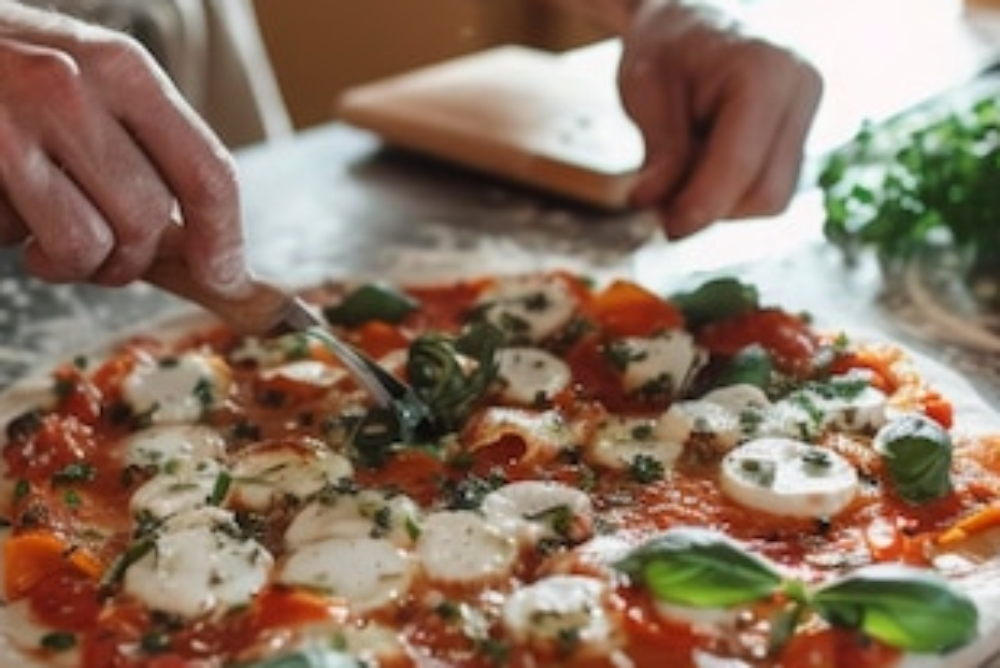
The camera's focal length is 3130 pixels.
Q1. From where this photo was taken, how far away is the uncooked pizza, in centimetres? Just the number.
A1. 90.2

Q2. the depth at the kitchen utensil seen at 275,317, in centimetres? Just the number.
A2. 97.7

